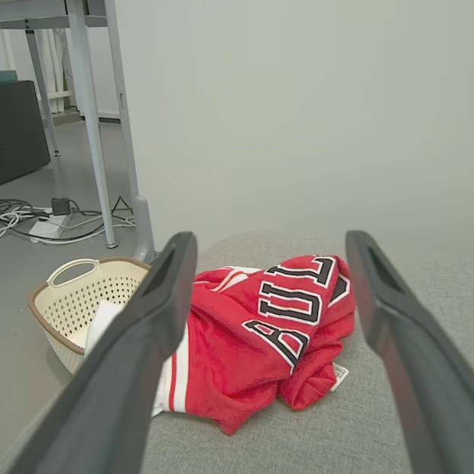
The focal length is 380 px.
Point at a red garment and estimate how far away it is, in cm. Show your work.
Pixel: (271, 318)
Edges: (229, 433), (289, 260)
Size in the image = √((289 - 229)² + (433 - 260)²) = 183 px
True size ≈ 13.5 cm
Depth = focal length · true size / size in the image = 380 · 13.5 / 183 = 28.0 cm
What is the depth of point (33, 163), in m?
2.05
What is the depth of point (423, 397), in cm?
6.3
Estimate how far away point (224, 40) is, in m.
0.79
